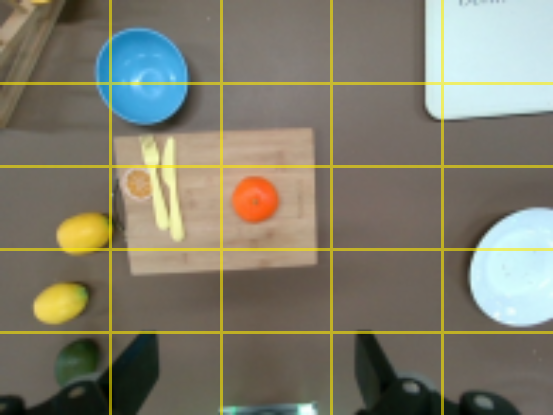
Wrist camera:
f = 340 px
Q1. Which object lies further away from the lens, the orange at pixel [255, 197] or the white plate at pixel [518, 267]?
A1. white plate

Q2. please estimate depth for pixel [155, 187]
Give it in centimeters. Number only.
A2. 55.8

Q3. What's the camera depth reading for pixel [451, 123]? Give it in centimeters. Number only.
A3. 57.8

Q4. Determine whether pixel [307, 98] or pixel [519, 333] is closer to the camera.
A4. pixel [307, 98]

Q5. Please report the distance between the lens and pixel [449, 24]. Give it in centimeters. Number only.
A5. 54.9

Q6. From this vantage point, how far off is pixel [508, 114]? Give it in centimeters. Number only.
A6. 57.7

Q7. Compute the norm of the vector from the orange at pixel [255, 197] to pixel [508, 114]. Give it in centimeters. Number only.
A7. 46.4

